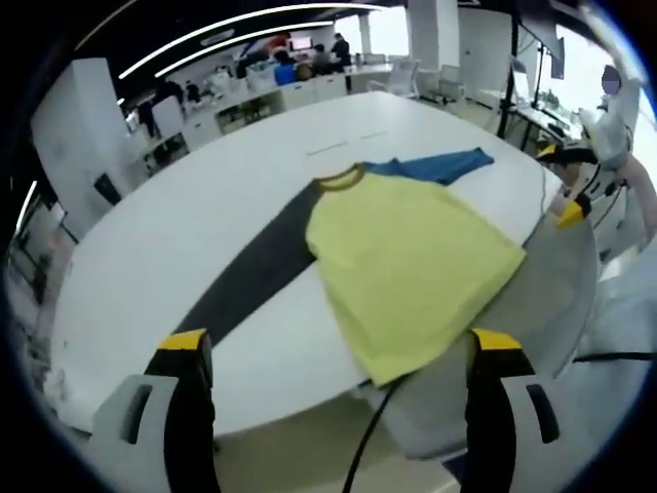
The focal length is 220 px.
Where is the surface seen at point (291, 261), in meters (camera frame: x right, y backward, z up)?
(-0.079, -0.370, -0.036)

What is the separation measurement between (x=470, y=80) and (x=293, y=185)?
5315 millimetres

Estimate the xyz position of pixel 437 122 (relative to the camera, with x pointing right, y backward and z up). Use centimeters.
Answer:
(41.7, -73.7, 48.6)

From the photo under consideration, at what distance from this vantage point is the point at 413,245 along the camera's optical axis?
35.4 centimetres

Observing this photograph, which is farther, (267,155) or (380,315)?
(267,155)

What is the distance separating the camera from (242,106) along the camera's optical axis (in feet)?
9.645

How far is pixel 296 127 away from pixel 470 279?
83.6 centimetres

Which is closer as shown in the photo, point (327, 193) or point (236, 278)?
point (236, 278)

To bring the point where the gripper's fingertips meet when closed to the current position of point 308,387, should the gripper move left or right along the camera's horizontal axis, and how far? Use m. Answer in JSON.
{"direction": "left", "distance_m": 0.034}

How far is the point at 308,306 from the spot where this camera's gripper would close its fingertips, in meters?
0.200

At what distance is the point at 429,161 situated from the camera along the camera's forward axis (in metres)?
0.526

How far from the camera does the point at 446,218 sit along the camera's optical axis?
39.1 centimetres

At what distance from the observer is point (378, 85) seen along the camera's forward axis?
6.354ft

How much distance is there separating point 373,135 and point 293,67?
6.991ft

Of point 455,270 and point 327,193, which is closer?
point 455,270

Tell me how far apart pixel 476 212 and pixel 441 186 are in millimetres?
104

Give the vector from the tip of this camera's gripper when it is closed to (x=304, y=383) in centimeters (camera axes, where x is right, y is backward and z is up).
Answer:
(-4.0, -11.4, -13.7)

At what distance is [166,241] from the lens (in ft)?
1.501

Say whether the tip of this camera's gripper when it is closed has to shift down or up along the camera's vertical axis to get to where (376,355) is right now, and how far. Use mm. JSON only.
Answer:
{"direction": "down", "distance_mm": 99}

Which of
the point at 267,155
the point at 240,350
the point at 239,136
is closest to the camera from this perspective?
the point at 240,350

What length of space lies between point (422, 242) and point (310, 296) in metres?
0.207

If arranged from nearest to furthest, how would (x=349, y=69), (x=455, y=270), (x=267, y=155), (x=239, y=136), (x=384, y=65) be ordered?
(x=455, y=270) → (x=267, y=155) → (x=239, y=136) → (x=349, y=69) → (x=384, y=65)

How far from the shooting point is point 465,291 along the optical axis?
0.290 metres

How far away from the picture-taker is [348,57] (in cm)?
339.6

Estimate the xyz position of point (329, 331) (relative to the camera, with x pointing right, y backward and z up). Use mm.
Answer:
(-11, -286, -127)

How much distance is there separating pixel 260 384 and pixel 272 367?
3.3 cm

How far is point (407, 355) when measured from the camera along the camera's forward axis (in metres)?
0.244
